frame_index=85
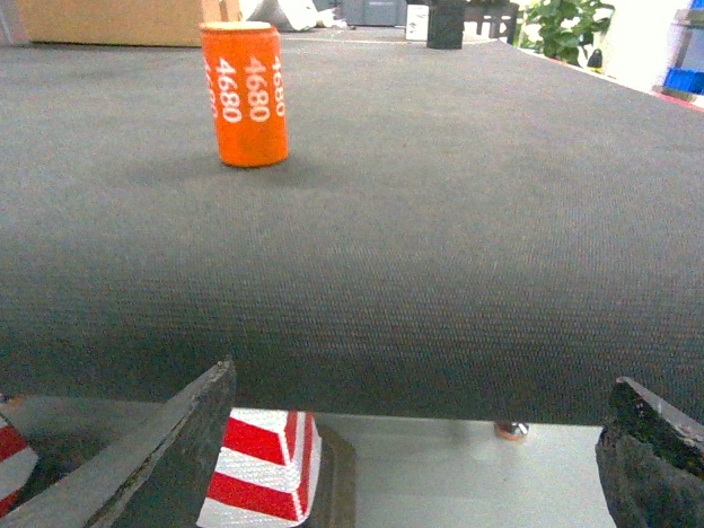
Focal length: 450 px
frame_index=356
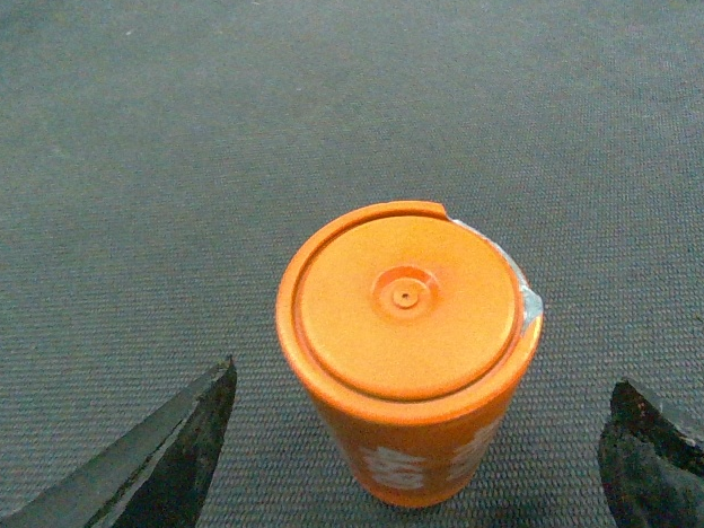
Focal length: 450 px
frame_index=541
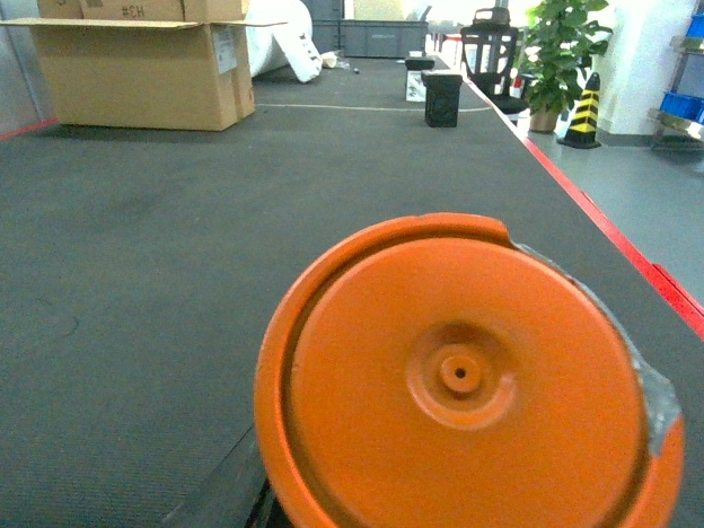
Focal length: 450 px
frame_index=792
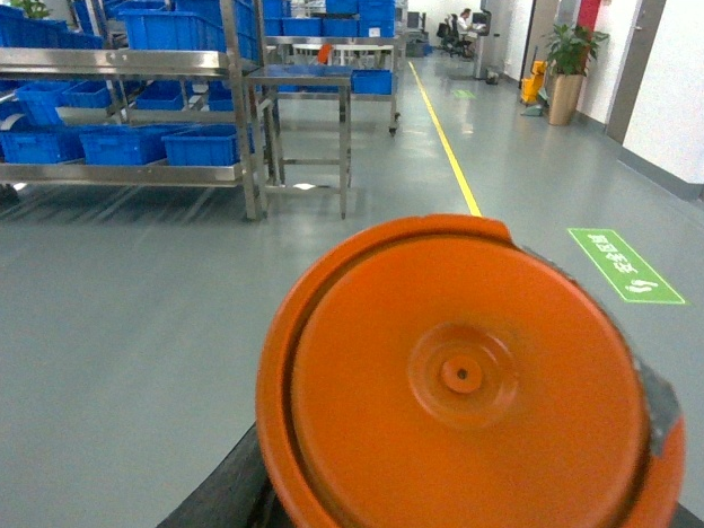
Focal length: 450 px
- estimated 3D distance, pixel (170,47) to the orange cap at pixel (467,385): 94.0 in
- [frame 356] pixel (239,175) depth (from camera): 9.0 in
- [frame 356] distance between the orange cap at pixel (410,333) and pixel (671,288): 5.5 in
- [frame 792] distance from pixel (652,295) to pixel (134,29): 101.2 in
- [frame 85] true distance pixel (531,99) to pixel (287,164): 14.9 in
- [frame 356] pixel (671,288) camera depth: 6.3 in
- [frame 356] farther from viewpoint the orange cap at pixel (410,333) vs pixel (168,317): pixel (168,317)
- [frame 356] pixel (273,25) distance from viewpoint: 13.7 in
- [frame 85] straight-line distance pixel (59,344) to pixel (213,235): 3.2 in
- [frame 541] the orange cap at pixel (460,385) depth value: 2.7 in
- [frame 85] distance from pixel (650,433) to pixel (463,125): 15.1 in
